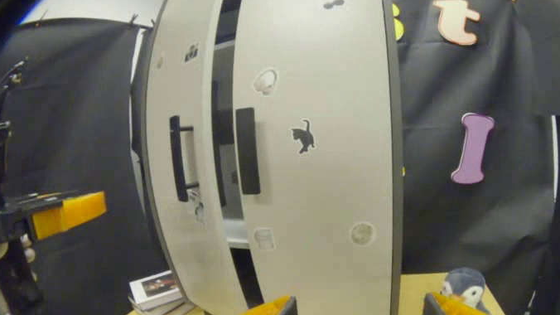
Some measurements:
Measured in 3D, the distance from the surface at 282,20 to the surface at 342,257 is 18.3 in.
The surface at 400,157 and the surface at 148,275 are 49.9 in apart.
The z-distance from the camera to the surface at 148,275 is 42.2 in.
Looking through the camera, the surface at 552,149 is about 23.5 in away.
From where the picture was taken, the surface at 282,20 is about 15.6 in away.
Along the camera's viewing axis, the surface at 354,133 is 15.1 in out.
